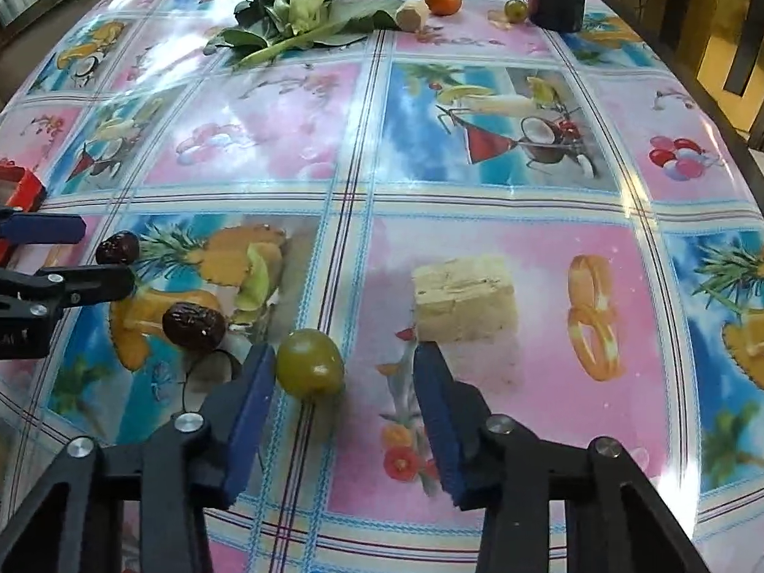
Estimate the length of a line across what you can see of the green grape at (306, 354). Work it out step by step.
Physical size ~ 2.4 cm
Endpoints: (301, 329), (315, 397)
Size in the image = sqrt((315 - 301)**2 + (397 - 329)**2) = 69 px
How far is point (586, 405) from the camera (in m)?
0.11
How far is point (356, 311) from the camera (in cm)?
14.7
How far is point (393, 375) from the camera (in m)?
0.13
